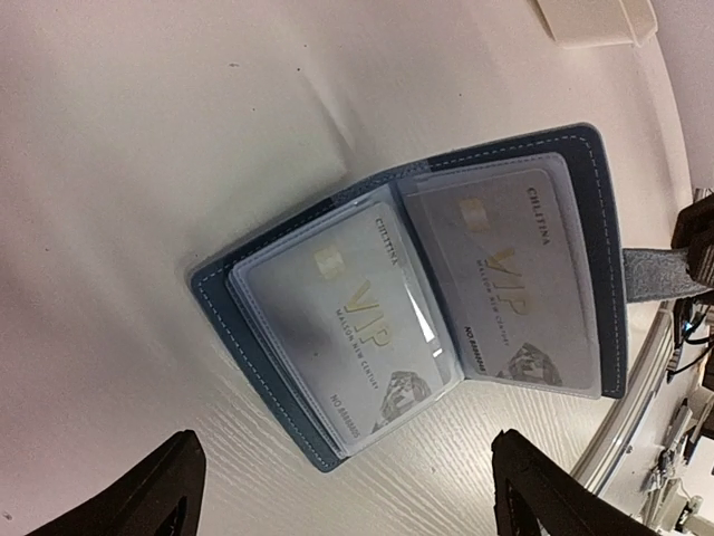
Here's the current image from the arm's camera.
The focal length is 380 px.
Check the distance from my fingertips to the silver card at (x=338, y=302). Around 0.057 metres.
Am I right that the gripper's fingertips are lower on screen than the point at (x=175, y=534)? No.
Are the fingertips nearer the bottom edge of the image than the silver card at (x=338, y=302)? Yes.
